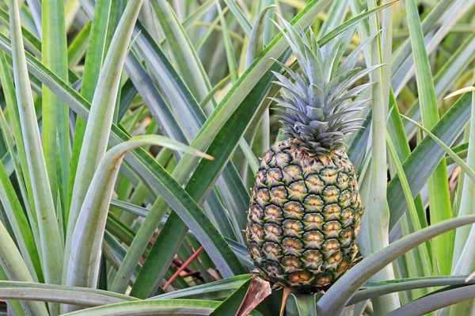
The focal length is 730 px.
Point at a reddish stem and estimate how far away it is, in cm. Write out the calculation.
Location: (183, 267)
Opposite edges: (163, 288), (202, 245)
Size in the image = √((202 − 163)² + (288 − 245)²) = 58 px
Actual size ≈ 8.4 cm
Distance from the camera = focal length × actual size ÷ size in the image = 730 × 8.4 ÷ 58 = 105.7 cm
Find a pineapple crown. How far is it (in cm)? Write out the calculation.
Location: (321, 91)
Opposite edges: (311, 29), (319, 154)
Size in the image = √((319 − 311)² + (154 − 29)²) = 125 px
Actual size ≈ 14.1 cm
Distance from the camera = focal length × actual size ÷ size in the image = 730 × 14.1 ÷ 125 = 82.3 cm
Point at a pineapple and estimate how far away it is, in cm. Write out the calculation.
Location: (310, 171)
Opposite edges: (296, 287), (324, 45)
Size in the image = √((324 − 296)² + (287 − 45)²) = 244 px
Actual size ≈ 27.3 cm
Distance from the camera = focal length × actual size ÷ size in the image = 730 × 27.3 ÷ 244 = 81.7 cm
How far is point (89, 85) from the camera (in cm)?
94.7
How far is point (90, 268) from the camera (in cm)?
83.4
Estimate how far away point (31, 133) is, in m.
0.830
